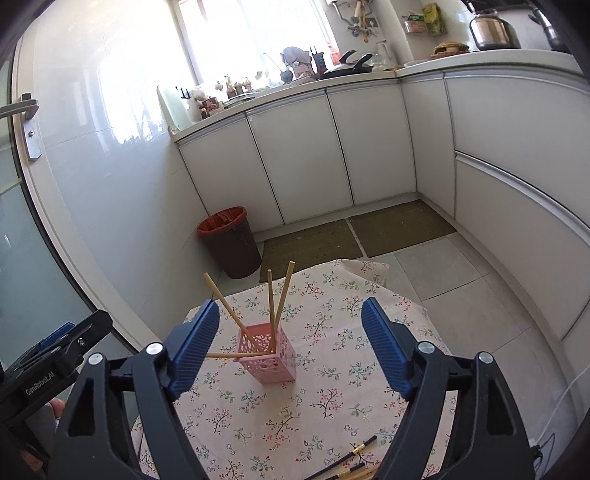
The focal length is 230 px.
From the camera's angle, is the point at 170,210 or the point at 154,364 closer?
the point at 154,364

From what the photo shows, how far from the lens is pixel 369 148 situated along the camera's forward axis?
1.049 meters

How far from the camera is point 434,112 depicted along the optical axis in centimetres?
69.9

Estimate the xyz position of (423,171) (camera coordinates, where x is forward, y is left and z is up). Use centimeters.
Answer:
(101.3, -69.5, 38.3)

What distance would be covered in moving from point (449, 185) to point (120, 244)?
4.250 ft

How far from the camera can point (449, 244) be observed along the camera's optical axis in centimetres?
85.2

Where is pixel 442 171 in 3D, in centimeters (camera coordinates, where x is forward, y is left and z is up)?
(82.5, -68.1, 32.6)

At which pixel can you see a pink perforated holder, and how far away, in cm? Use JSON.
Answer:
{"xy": [267, 359], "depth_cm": 31.9}

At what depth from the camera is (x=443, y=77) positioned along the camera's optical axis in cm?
52.7

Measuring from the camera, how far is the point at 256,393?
0.352 metres

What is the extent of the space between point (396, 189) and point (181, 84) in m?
1.528

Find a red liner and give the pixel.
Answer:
(216, 224)

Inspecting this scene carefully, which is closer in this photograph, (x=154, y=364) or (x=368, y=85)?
(x=154, y=364)

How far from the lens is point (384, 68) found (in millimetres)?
993

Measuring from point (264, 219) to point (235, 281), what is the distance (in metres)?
0.382

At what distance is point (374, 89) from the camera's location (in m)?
0.881

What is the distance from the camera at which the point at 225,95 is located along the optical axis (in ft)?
4.452

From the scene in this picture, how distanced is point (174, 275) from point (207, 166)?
59.6 centimetres

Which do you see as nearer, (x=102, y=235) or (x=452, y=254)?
(x=102, y=235)

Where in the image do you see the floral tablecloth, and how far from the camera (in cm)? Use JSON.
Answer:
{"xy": [325, 399], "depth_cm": 31.1}
